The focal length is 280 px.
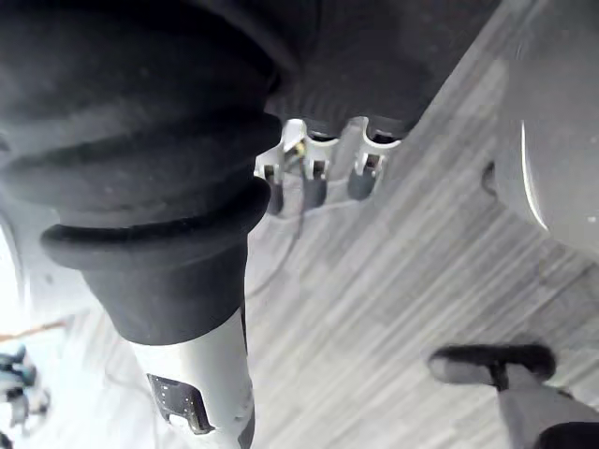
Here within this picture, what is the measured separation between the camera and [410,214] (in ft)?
1.941

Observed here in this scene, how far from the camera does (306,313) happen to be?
29.09 inches

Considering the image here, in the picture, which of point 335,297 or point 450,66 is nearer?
point 450,66

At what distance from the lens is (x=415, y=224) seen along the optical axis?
0.589 meters

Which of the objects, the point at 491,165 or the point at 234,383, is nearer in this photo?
the point at 234,383

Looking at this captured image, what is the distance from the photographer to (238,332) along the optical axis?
0.086 meters

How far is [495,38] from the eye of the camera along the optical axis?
489 mm

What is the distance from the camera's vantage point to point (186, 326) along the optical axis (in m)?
0.069

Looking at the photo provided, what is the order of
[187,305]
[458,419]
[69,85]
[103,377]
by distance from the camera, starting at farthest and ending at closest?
[103,377] → [458,419] → [187,305] → [69,85]

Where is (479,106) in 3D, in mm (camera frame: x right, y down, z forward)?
(340, -231, 511)

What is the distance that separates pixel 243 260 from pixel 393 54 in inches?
2.36

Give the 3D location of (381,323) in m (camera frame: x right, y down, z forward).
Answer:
(0.205, 0.203, 0.644)

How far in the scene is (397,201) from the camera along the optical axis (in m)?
0.603

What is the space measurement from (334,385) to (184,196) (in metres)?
0.784

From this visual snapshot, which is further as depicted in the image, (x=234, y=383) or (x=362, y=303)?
(x=362, y=303)

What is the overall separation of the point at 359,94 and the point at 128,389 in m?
1.509

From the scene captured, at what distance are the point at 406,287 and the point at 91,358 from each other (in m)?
1.503

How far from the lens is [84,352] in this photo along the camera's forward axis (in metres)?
1.382

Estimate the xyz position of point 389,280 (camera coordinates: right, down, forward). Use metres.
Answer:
(0.218, 0.102, 0.627)

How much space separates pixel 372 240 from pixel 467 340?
0.883 feet

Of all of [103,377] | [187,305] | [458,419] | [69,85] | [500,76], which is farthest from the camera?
[103,377]

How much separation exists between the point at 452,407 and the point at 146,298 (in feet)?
2.389

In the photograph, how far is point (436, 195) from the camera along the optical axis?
0.564 metres
